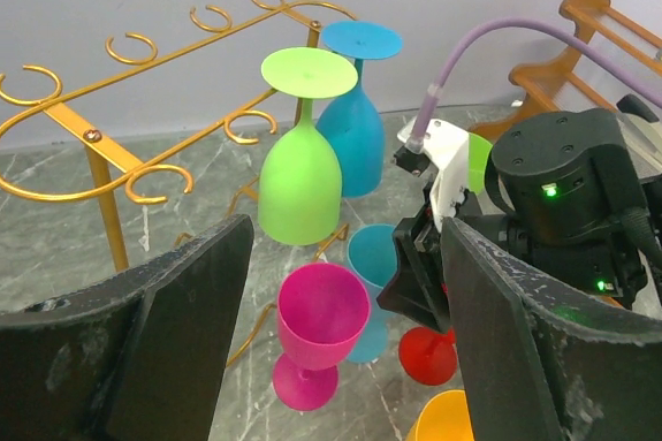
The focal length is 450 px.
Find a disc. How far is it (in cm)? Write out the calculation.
Position in the image: (310, 73)
Edges: (261, 73), (356, 73)
Apparent size = 356 − 261 = 95 px
Physical size ≈ 7.3 cm
Distance = focal length × physical size ÷ apparent size = 450 × 7.3 ÷ 95 = 34.6 cm
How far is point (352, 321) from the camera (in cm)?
43.9
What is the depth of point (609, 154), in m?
0.23
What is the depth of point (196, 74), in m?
0.72
